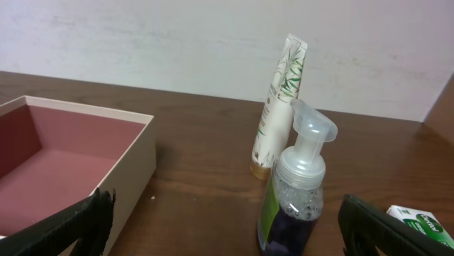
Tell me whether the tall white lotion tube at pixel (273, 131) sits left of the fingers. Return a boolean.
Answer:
false
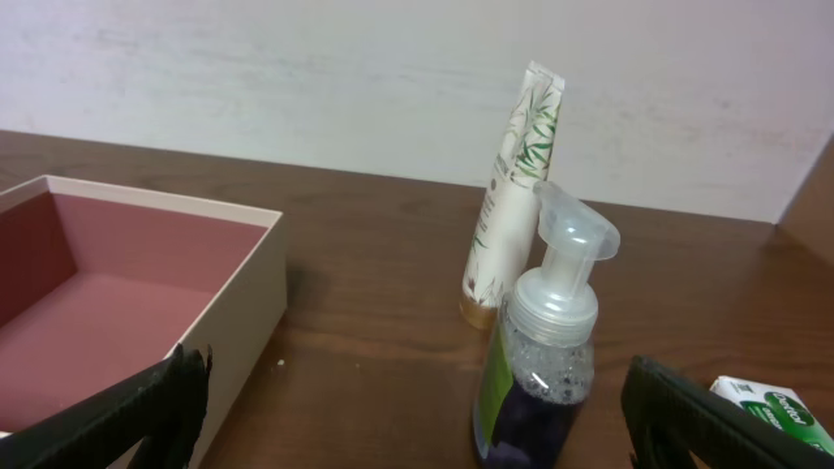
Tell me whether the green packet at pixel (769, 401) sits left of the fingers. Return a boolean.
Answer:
false
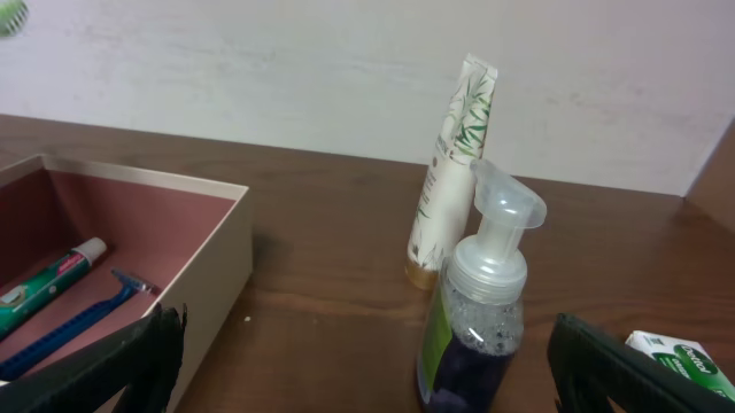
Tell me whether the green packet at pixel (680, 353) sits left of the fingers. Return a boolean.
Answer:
false
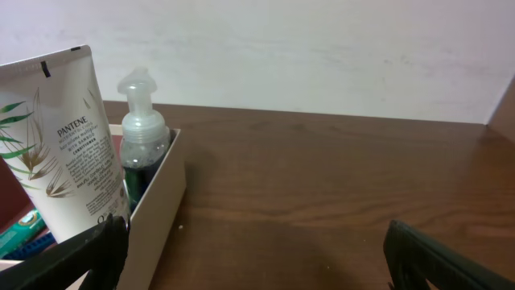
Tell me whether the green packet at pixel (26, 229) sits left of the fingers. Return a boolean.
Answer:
true
